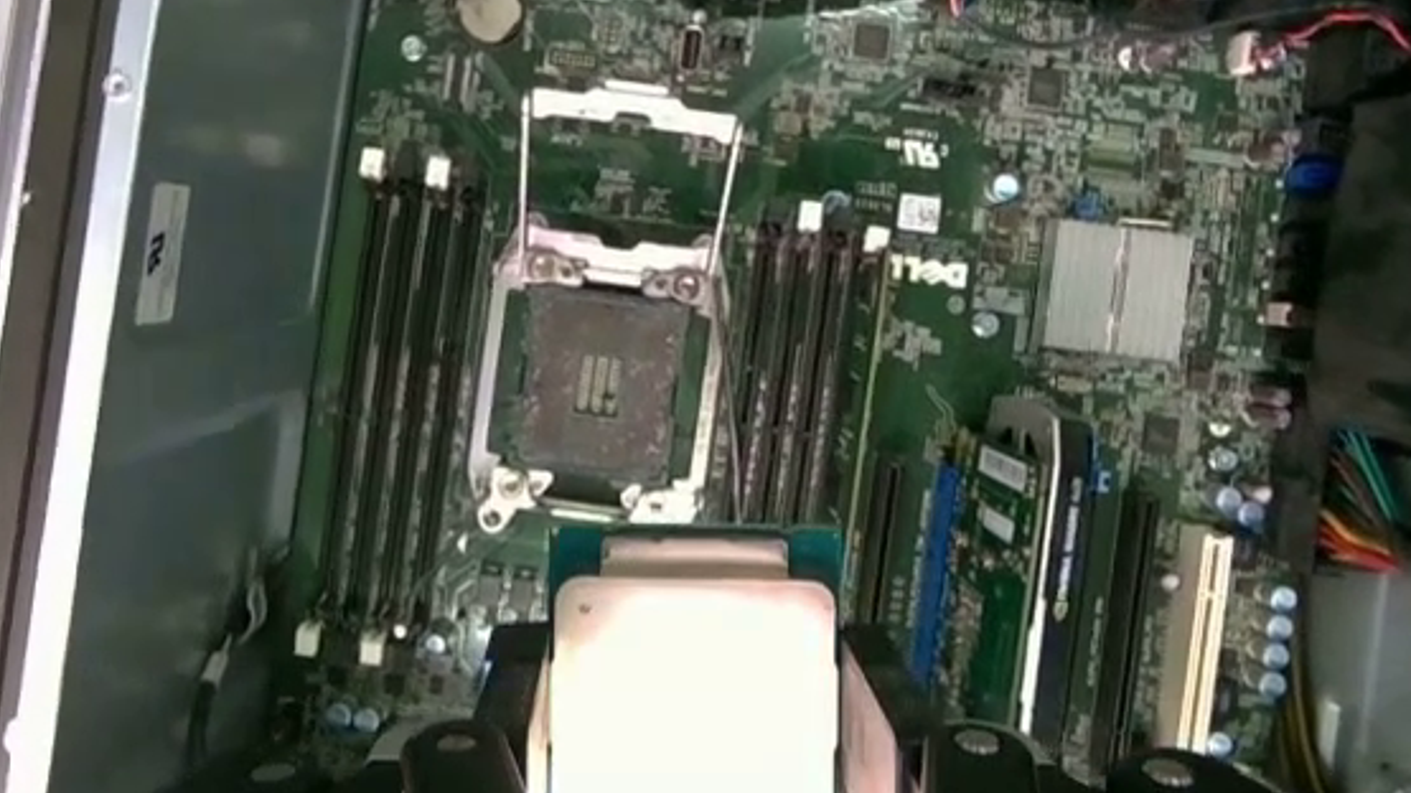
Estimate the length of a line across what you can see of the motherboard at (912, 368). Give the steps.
Physical span ≈ 30.4 cm
Edge pixels: (325, 337), (1282, 389)
Span in pixels = √((1282 − 325)² + (389 − 337)²) = 958 px
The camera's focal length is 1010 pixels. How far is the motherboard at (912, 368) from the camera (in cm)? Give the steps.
Depth = focal length × physical span / span in pixels = 1010 × 30.4 / 958 = 32.1 cm
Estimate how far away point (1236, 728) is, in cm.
31.9
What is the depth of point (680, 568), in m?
0.15
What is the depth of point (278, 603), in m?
0.32
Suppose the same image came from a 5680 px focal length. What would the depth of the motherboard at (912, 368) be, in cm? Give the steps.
Depth = focal length × physical span / span in pixels = 5680 × 30.4 / 958 = 180.2 cm
